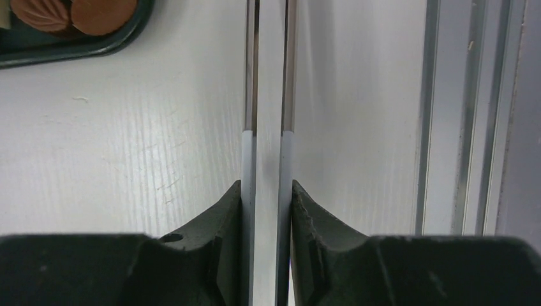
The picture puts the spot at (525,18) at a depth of 17.1 cm.
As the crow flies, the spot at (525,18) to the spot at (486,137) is 7.6 cm.
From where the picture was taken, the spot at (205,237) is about 7.4 cm away.
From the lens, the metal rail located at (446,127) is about 18.1 cm away.
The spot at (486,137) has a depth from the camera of 18.5 cm.
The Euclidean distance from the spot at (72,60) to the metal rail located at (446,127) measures 24.1 cm.
